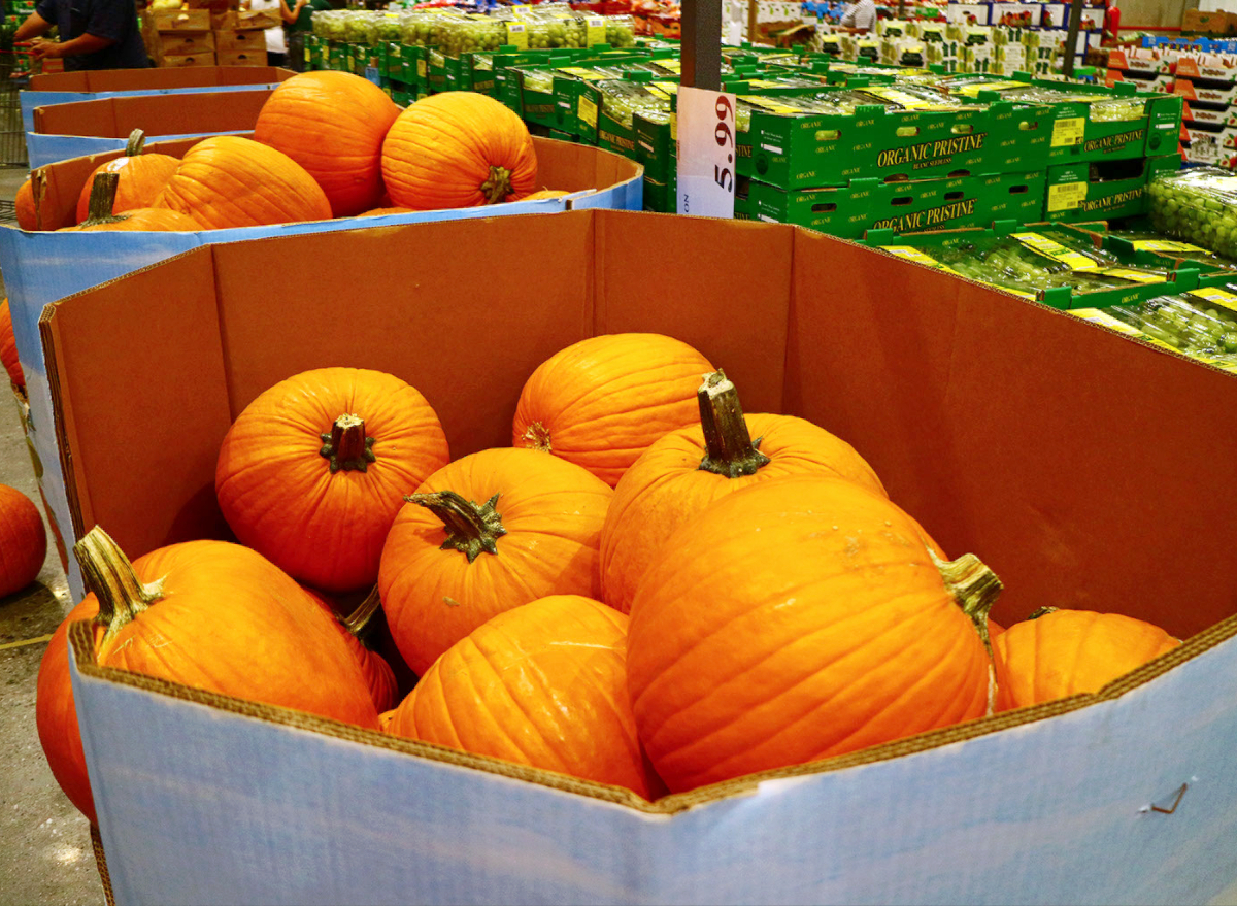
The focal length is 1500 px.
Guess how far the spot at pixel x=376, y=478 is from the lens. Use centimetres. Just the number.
222
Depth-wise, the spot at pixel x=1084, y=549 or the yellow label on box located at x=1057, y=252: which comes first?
spot at pixel x=1084, y=549
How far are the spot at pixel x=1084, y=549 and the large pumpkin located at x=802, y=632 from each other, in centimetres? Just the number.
58
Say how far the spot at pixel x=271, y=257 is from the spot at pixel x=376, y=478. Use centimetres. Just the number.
38
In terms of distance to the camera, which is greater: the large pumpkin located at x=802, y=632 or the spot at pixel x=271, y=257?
spot at pixel x=271, y=257
